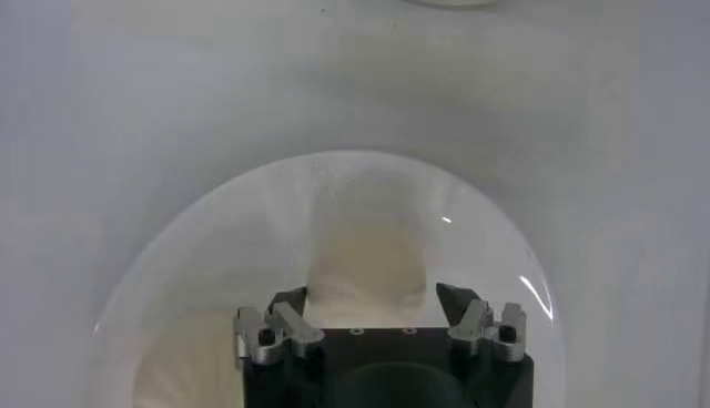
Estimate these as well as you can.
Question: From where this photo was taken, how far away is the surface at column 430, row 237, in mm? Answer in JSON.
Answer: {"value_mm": 252}

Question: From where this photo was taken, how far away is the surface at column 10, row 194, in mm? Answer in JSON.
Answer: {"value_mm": 208}

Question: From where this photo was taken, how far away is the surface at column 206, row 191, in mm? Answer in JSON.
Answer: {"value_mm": 231}

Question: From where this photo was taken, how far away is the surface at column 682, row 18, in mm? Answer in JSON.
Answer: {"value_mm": 312}

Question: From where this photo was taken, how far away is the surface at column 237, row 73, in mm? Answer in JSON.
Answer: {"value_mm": 234}

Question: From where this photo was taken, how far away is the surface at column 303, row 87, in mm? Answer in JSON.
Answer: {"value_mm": 243}

